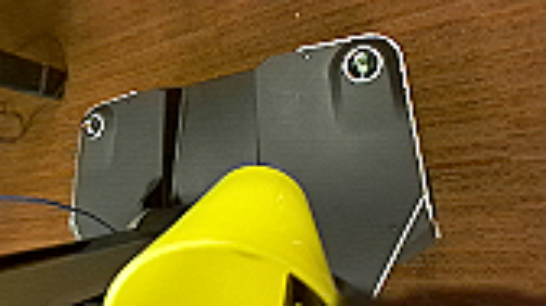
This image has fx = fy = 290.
* **estimated depth of the point at (196, 193):** 53.5 centimetres
* **closest to lens, the point at (43, 50) or the point at (417, 232):** the point at (417, 232)
* **the point at (196, 193) to the point at (375, 118) straight line:** 33.1 centimetres
* **straight-line distance the point at (417, 232) to the point at (417, 193):** 5.0 centimetres
* **true distance the point at (43, 50) to the point at (99, 196):** 75.8 centimetres
* **the point at (99, 196)/the point at (307, 141) closer to camera:** the point at (307, 141)
* **the point at (375, 118) depth estimate:** 41.6 centimetres
